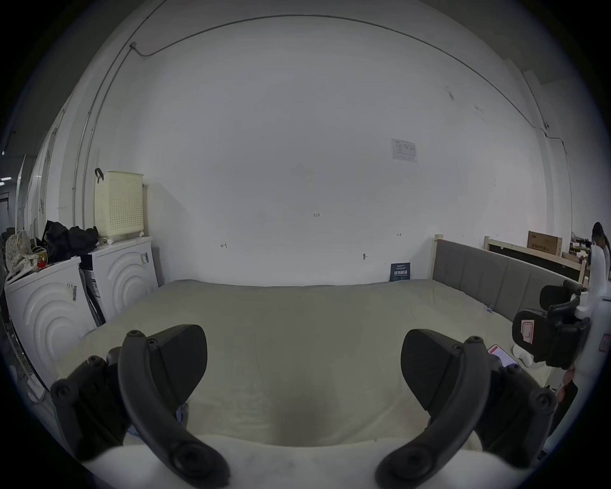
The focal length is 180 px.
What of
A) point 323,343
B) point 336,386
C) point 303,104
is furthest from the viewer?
point 303,104

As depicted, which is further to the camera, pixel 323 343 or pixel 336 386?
pixel 323 343

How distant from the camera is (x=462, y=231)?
121.6cm

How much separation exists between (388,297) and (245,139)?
1350 mm

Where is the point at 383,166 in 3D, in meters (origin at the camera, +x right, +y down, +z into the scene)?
(0.542, -0.554, 1.114)

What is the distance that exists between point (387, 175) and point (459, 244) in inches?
26.97

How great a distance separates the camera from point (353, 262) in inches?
47.71

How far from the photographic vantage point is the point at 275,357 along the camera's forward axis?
51.7 centimetres

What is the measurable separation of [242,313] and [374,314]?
2.065 feet

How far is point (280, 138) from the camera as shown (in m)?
1.052

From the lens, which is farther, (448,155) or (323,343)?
(448,155)

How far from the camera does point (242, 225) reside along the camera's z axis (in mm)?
1139

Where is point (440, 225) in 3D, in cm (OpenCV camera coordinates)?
(109.5, -16.1, 119.9)

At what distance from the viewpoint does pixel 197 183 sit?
1076mm

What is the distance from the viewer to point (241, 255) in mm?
1171

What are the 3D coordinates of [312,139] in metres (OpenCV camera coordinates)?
(0.043, -0.698, 1.064)

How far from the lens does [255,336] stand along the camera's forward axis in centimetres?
62.0

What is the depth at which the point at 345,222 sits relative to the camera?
116.6cm

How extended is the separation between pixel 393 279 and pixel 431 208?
635 mm

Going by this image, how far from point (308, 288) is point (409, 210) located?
91.4 cm

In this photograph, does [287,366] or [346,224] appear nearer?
[287,366]

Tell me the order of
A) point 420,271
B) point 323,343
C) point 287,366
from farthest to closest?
1. point 420,271
2. point 323,343
3. point 287,366

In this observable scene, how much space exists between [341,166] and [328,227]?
0.412 metres
